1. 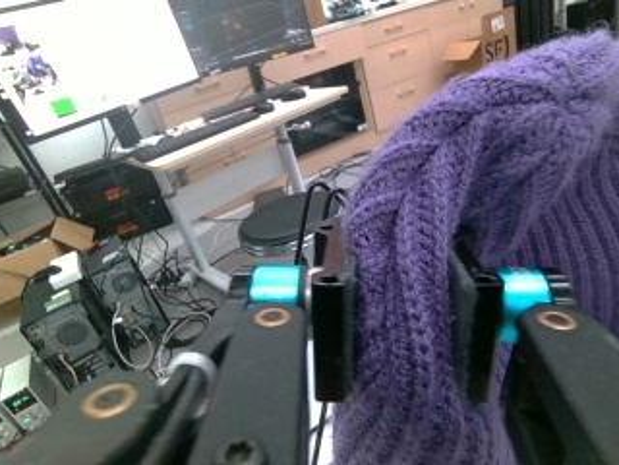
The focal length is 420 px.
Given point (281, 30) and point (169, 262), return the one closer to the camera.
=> point (281, 30)
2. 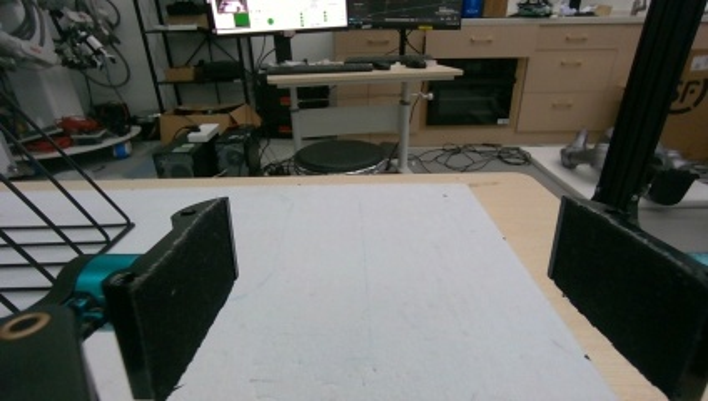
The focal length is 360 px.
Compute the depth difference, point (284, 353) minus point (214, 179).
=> approximately -0.30 metres
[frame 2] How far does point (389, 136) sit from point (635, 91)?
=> approximately 1.77 metres
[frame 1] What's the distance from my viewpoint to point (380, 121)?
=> approximately 2.90 metres
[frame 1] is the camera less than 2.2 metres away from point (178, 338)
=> yes
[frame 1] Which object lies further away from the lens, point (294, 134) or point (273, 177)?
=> point (294, 134)
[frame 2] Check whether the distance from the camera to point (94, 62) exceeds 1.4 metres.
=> yes
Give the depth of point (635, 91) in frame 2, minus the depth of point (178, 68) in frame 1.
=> -0.65 metres
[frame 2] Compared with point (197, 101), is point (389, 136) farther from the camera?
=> no
